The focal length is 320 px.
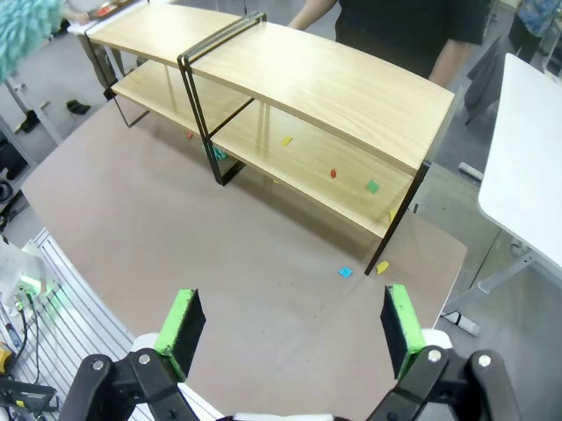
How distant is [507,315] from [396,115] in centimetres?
156.9

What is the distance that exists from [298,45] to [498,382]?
0.545 m

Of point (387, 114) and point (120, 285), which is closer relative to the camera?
point (387, 114)

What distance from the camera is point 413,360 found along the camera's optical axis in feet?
0.305

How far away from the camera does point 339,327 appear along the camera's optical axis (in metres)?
0.586

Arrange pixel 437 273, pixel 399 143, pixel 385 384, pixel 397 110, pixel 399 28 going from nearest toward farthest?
pixel 399 143
pixel 397 110
pixel 385 384
pixel 437 273
pixel 399 28

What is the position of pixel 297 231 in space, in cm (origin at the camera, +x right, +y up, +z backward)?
(3.4, -3.1, -69.6)

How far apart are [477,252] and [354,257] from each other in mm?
1325

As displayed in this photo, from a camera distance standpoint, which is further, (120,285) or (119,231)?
(119,231)

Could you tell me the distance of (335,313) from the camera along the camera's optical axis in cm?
60.1

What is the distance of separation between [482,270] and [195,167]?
5.193 ft

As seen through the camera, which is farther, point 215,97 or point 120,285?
point 215,97

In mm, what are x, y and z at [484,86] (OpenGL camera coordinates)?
(1436, 928, -1796)

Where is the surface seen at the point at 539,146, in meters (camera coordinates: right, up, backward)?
(0.880, 0.239, -0.808)

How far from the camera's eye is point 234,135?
0.634 metres

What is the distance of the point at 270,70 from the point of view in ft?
1.484

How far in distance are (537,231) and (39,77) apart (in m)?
4.408

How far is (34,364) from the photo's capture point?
65.0 cm

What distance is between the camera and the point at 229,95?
0.699m

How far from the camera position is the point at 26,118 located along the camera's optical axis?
7.153ft

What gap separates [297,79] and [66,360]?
0.893 meters

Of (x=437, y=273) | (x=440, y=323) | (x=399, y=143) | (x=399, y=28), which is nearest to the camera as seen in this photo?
(x=399, y=143)

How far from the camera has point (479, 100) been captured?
1.875 metres
